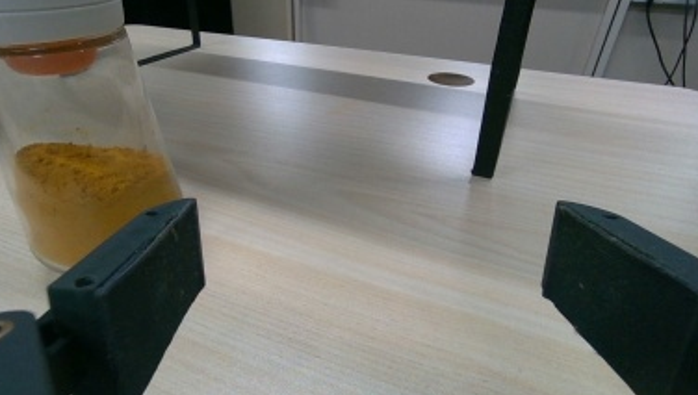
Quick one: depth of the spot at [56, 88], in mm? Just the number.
141

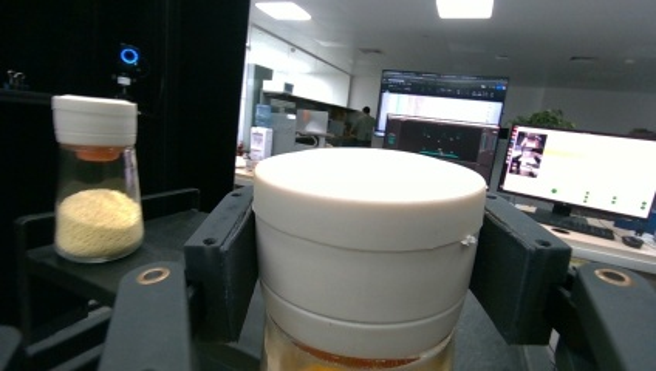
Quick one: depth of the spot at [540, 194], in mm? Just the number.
1699

